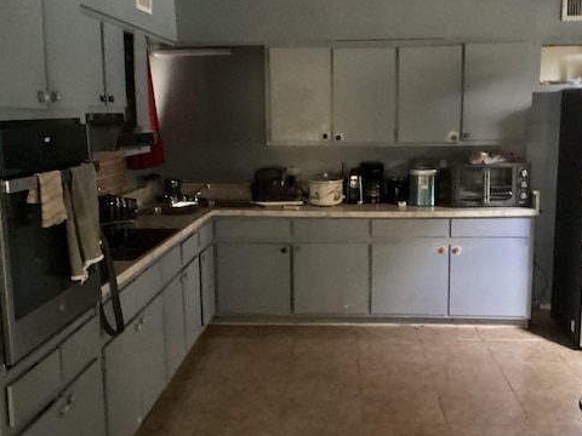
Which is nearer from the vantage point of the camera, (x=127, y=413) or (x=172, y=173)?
(x=127, y=413)

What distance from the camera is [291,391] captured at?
3.88 meters

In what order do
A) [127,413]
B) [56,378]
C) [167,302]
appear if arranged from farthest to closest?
[167,302] > [127,413] > [56,378]

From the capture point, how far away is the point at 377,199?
5073 mm

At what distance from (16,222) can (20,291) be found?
215 millimetres

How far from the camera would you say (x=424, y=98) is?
15.9 feet

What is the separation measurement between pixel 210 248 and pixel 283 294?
0.63 m

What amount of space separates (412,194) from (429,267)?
21.8 inches

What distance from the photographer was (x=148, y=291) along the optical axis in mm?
3352

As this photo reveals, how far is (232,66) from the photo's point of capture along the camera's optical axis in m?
5.13

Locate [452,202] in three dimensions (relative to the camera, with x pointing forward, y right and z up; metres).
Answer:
(4.82, 1.17, 0.11)

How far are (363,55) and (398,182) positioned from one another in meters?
0.98

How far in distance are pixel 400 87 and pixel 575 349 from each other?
2183 mm

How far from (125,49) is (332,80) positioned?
1609 millimetres

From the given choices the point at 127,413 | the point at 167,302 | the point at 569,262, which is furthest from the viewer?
the point at 569,262

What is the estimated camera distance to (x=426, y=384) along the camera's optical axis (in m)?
3.94

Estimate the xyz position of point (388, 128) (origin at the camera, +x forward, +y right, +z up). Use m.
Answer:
(4.89, 0.72, 0.65)

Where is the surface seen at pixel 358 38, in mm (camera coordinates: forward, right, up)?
(4845, 488, 1303)

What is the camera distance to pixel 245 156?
531 cm

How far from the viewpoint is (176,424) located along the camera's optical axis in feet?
11.5

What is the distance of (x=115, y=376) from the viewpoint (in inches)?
115

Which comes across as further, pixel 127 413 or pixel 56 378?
pixel 127 413
